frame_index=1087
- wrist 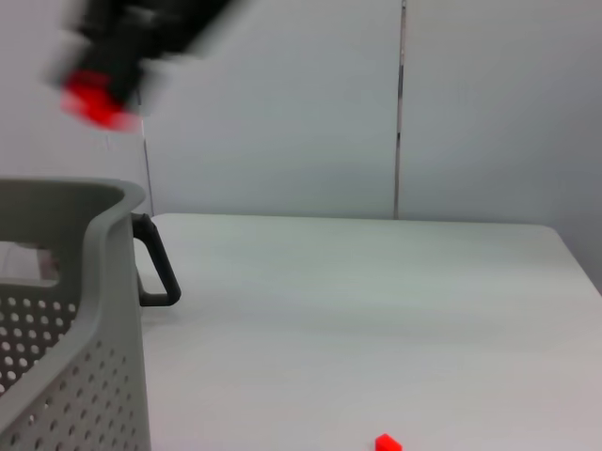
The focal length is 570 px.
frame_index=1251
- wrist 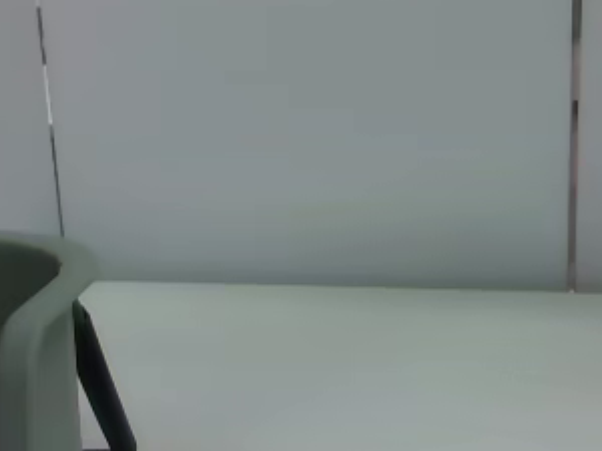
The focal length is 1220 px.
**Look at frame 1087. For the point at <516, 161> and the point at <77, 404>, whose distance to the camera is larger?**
The point at <516, 161>.

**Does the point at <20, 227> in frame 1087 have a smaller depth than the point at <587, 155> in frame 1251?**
Yes.

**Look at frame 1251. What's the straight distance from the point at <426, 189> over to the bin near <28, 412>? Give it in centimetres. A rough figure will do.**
64 cm.

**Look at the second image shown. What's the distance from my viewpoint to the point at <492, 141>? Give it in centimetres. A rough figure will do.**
86 cm.

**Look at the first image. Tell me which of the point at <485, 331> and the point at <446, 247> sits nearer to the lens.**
The point at <485, 331>.

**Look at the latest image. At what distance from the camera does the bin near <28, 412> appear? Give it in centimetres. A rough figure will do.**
26 cm.

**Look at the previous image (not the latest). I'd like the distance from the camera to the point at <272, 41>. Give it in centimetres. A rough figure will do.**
81 cm.

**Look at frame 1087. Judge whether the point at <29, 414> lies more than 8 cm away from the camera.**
Yes.

